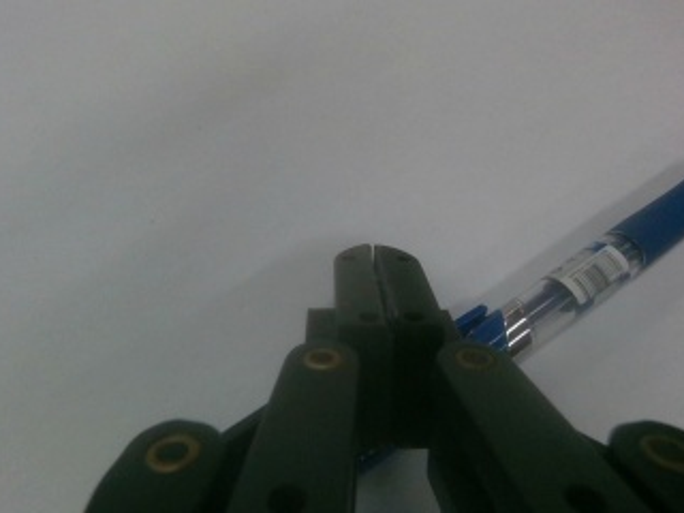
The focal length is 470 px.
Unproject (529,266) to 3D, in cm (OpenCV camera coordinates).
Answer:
(4.8, 0.2, 11.9)

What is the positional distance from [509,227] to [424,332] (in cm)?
5.9

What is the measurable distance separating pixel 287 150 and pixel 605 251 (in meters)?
0.084

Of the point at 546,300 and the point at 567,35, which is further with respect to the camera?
the point at 567,35

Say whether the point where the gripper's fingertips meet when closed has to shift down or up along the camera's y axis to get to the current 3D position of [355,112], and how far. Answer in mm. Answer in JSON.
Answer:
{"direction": "up", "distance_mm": 49}

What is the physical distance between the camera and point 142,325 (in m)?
0.111

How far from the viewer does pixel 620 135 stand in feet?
0.440

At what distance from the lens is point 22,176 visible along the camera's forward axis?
123 millimetres

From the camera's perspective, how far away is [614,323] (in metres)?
0.115

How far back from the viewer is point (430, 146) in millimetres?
131

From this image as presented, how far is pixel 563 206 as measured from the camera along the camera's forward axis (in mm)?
126

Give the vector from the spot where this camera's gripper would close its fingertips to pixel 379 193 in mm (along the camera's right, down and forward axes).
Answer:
(4, -24, 11)

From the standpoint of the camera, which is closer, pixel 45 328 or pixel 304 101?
pixel 45 328

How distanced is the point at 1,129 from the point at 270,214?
0.270 ft

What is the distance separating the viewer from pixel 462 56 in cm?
14.2

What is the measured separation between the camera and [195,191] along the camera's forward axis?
12.3 cm

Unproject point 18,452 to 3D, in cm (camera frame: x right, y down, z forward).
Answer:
(-7.2, 4.3, 10.0)

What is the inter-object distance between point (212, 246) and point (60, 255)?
39 mm

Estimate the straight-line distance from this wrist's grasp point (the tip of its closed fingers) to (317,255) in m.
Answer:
0.015

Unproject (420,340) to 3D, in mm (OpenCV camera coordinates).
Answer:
(13, 14, 77)

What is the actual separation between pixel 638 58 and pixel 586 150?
4.0cm

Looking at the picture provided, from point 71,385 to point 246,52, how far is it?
0.342 ft

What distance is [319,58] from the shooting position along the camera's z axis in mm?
140

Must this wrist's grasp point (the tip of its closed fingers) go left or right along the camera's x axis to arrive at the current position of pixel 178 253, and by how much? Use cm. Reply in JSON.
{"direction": "left", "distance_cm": 4.8}

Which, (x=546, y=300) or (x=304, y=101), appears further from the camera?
(x=304, y=101)
